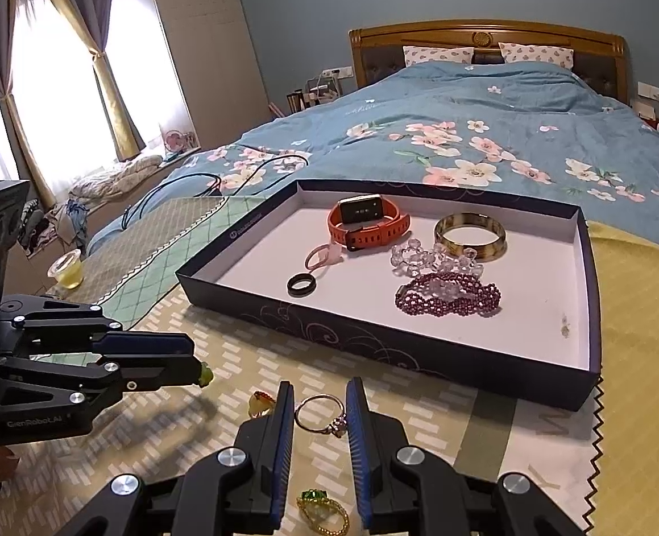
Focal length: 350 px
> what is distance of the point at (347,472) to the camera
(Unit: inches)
Its depth is about 5.6 in.
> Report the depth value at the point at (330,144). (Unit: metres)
It's about 0.972 m away.
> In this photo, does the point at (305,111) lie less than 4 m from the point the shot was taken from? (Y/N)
Y
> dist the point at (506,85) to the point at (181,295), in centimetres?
~175.9 cm
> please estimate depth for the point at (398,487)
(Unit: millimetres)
69 mm.
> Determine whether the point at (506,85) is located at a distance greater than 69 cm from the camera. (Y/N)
Y
